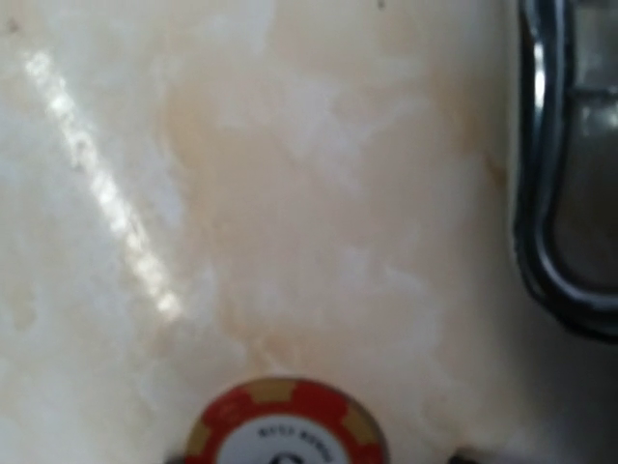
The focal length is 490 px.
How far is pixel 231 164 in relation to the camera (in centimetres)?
8.7

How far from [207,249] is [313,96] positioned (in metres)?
0.034

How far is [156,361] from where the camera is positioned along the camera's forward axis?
92 millimetres

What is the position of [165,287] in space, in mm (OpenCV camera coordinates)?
(-26, 10, 90)

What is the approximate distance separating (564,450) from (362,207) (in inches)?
2.71

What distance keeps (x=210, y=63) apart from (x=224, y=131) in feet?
0.042

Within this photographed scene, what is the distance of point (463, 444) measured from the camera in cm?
9.3

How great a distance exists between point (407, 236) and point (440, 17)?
0.131ft

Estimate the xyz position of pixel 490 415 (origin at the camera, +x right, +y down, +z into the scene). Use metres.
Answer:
(0.037, 0.037, 0.092)

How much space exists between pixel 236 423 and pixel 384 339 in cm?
3.3

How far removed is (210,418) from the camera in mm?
92

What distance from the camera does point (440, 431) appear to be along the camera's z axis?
93mm

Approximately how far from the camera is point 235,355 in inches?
3.61

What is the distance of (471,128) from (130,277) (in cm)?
6.9

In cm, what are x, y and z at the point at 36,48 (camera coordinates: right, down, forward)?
(-5.2, -3.5, 8.5)

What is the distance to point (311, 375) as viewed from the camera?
9.2 cm

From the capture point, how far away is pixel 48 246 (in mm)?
90

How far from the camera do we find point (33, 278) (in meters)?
0.091
